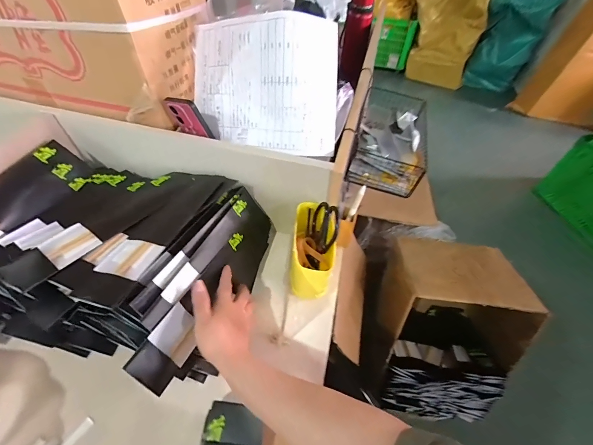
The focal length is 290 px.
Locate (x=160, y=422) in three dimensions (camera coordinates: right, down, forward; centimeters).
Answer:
(-19.6, 28.8, 42.3)

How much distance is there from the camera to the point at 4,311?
17.34 inches

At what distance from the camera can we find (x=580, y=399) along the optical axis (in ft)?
3.811

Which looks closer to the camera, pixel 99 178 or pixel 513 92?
pixel 99 178

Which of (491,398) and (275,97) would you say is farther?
(491,398)

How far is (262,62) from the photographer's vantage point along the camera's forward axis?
1.556 ft

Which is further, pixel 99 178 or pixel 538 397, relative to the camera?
pixel 538 397

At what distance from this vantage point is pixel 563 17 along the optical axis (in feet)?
5.264

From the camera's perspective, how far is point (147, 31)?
45.2 cm

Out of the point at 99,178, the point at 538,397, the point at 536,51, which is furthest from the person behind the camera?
the point at 536,51

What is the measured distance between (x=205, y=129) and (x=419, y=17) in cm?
209.4

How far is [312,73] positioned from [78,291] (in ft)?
1.506

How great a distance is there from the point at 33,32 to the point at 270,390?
64.2 centimetres

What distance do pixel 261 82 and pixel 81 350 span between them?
1.723 feet

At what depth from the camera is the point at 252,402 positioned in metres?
0.357

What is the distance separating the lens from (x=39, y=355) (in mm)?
468

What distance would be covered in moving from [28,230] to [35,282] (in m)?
0.140

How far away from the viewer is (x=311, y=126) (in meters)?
0.495

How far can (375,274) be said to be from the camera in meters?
0.990

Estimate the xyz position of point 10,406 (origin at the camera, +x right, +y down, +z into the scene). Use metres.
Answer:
(-0.416, 0.268, 0.427)

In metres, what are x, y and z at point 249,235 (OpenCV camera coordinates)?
(-0.090, 0.025, 0.557)

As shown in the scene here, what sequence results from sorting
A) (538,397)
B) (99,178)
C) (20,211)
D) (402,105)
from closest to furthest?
(20,211), (99,178), (402,105), (538,397)

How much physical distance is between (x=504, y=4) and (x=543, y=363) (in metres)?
2.098
